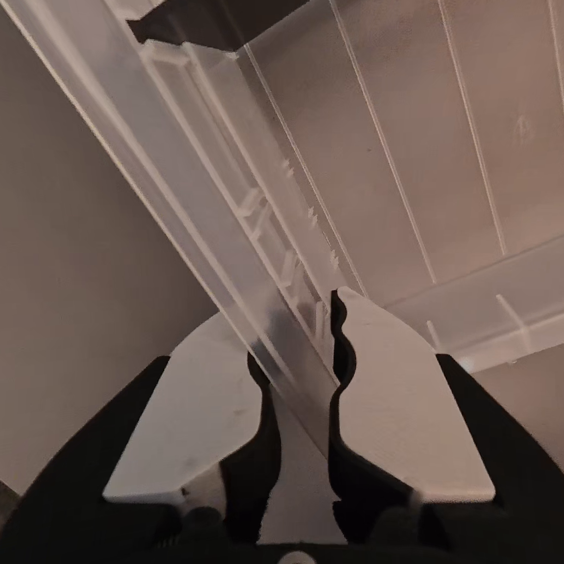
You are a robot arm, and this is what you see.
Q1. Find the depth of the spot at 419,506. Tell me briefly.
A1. Roughly 5.7 centimeters.

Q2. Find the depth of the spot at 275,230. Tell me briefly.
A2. Roughly 13.0 centimeters.

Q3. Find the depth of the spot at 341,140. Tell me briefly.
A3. Roughly 16.3 centimeters.

